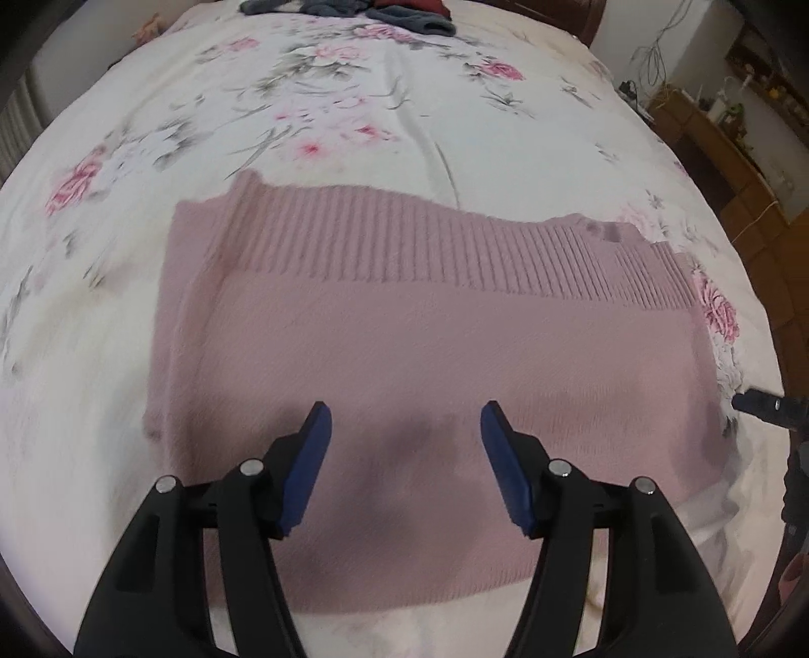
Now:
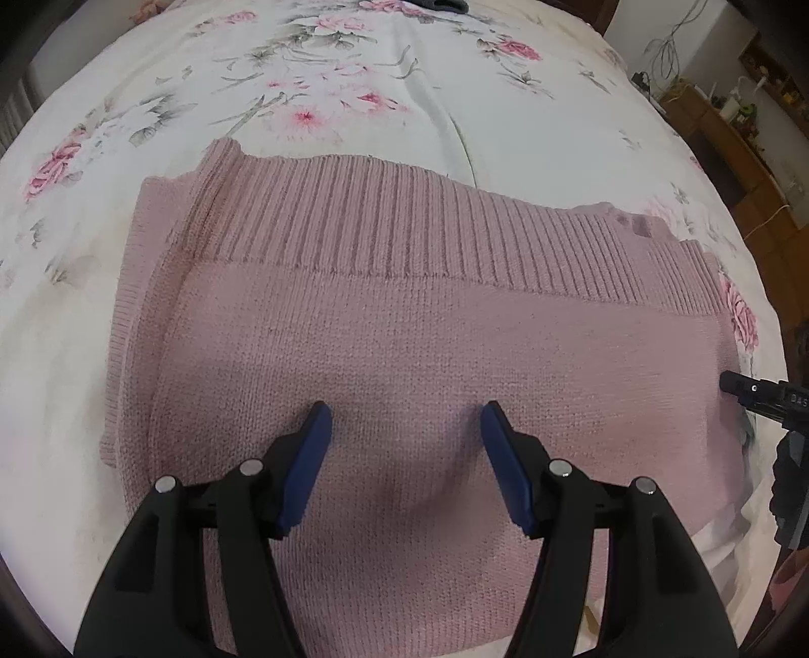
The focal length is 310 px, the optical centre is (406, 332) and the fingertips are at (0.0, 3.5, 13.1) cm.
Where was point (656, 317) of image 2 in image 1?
[620, 312]
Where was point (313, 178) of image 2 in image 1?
[323, 204]
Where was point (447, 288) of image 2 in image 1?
[431, 289]
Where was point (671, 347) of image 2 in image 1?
[636, 339]
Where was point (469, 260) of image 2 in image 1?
[449, 267]
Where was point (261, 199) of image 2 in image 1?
[280, 221]
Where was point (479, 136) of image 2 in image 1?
[464, 159]
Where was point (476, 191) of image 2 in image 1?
[456, 212]
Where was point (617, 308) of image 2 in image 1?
[580, 306]
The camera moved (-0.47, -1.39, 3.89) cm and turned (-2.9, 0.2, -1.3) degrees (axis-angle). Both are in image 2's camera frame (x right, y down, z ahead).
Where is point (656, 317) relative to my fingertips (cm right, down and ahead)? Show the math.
In image 1: (620, 312)
Lens distortion: too large to triangulate
Estimated depth ≈ 17.4 cm
Right of the camera ≈ 18.5 cm
Down from the camera ≈ -1.1 cm
Offset = (right, down, depth) - fingertips = (18.5, -1.1, 17.4) - (0.0, 3.5, 13.1) = (18.5, -4.6, 4.3) cm
Is that point where the fingertips would close? no
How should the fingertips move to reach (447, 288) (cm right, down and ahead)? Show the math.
In image 1: (431, 289)
Lens distortion: small
Corrected for the turn = (431, 289) rotated by (2.9, -0.2, 1.3) degrees = (431, 273)
Parallax in x = 431 - 447 = -16 px
Pixels from centre = 431 - 406 = 25 px
Depth = (focal length * move right - pixels from centre * move ahead) / parallax = (310 * (-0.47) - 25 * 3.89) / (-16) = (-145.7 - 97.25) / (-16) = -242.95 / (-16) = 15.2 cm
Right of the camera = (x - centre x) * depth / focal length = (447 - 406) * 15.2 / 310 = 2.0 cm
Down from the camera = (y - centre y) * depth / focal length = (288 - 332) * 15.2 / 310 = -2.2 cm
Offset = (right, down, depth) - fingertips = (2.0, -2.2, 15.2) - (0.0, 3.5, 13.1) = (2.0, -5.7, 2.1) cm
Is that point where the fingertips would close? no
